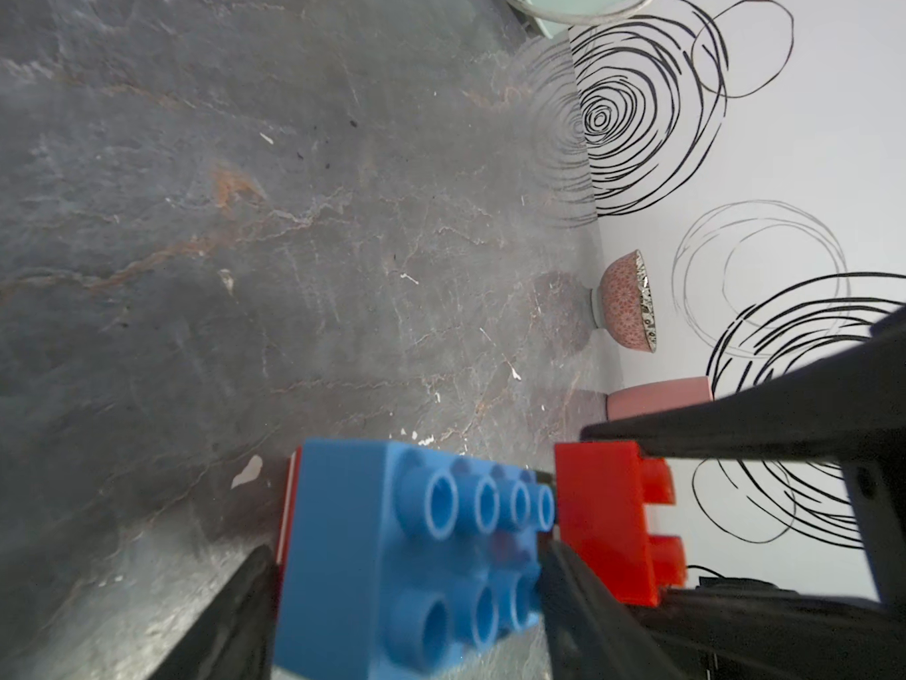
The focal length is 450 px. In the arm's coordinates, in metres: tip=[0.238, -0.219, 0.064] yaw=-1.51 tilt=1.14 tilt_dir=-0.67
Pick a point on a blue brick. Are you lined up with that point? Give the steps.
Blue brick: pixel (414, 567)
Spot straight below the gripper: (406, 557)
Error right in the picture ≈ -0.024 m
Error up in the picture ≈ 0.005 m (measured parallel to the ground, though from here the point appears below the landing spot)
Picture right, in the arm's axes = (cos(yaw), sin(yaw)) = (cos(-1.51), sin(-1.51)) = (0.061, -0.998)
Picture up, in the arm's axes = (-sin(yaw), cos(yaw)) = (0.998, 0.061)
Move = error right · picture right + error up · picture up = -0.024 · (0.061, -0.998) + 0.005 · (0.998, 0.061) = (0.004, 0.024) m
Target = tip + move = (0.238, -0.219) + (0.004, 0.024) = (0.242, -0.195) m
Distance to move = √(0.004² + 0.024²) = 0.024 m
Lined up (within 0.02 m)? 0.024 ≥ 0.02, so no
